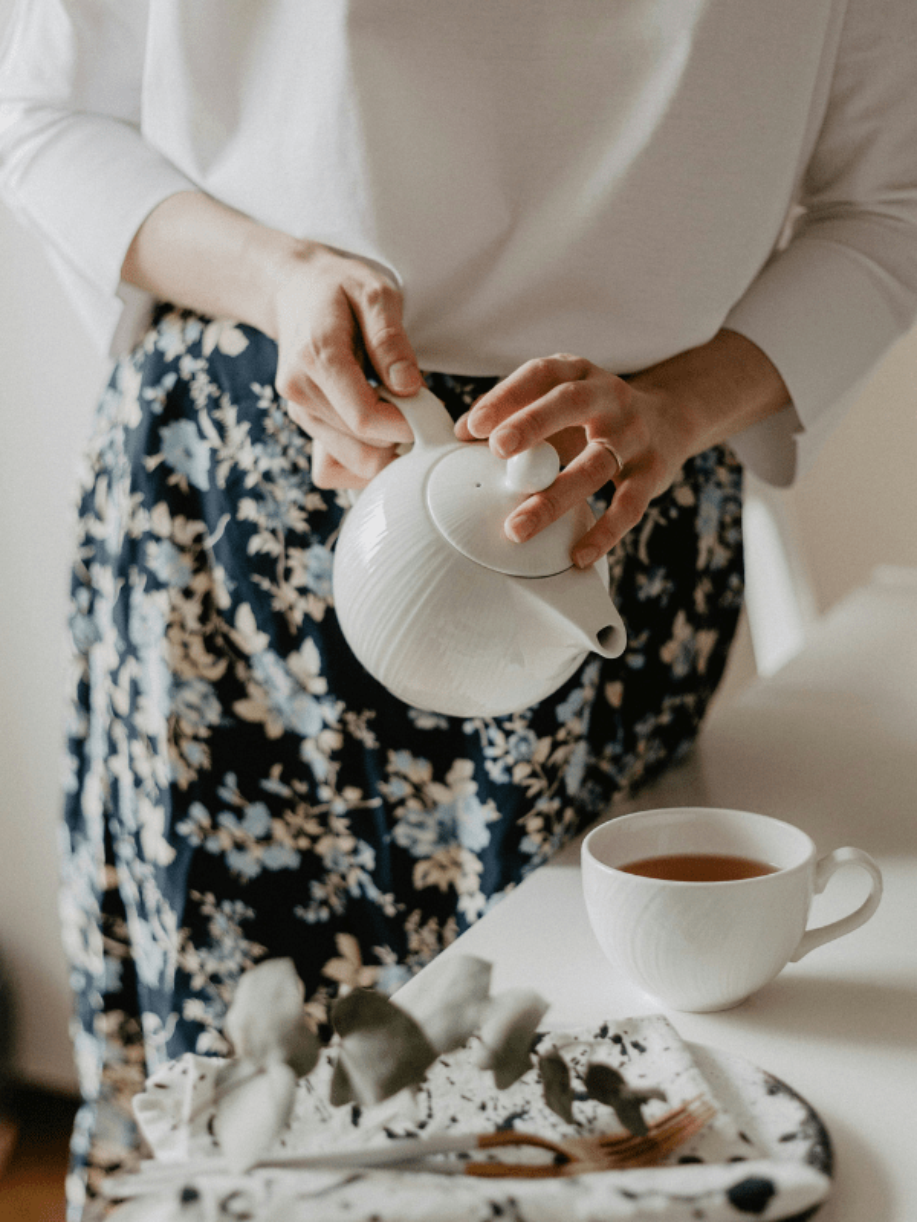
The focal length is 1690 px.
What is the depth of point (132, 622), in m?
0.97
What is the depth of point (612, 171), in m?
0.87
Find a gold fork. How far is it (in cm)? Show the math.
Pixel: (433, 1146)
Endpoints: (103, 1187), (712, 1114)
Apparent size = sqrt((712 - 103)^2 + (1187 - 1114)^2) = 613 px
True size ≈ 21.0 cm
Distance from the camera = focal length * true size / apparent size = 1690 * 21.0 / 613 = 57.9 cm
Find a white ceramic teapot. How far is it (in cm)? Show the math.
Pixel: (465, 576)
Endpoints: (385, 396), (535, 701)
Apparent size = sqrt((535 - 385)^2 + (701 - 396)^2) = 340 px
True size ≈ 13.8 cm
Distance from the camera = focal length * true size / apparent size = 1690 * 13.8 / 340 = 68.6 cm
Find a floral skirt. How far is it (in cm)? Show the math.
Pixel: (300, 730)
Endpoints: (74, 1213), (716, 449)
Apparent size = sqrt((716 - 74)^2 + (1213 - 449)^2) = 998 px
True size ≈ 55.8 cm
Distance from the camera = focal length * true size / apparent size = 1690 * 55.8 / 998 = 94.5 cm
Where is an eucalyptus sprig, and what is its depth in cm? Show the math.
Pixel: (385, 1050)
Endpoints: (226, 1062), (661, 1092)
Apparent size = sqrt((661 - 226)^2 + (1092 - 1062)^2) = 436 px
True size ≈ 14.9 cm
Distance from the camera = focal length * true size / apparent size = 1690 * 14.9 / 436 = 57.8 cm
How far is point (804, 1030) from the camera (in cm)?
70.2
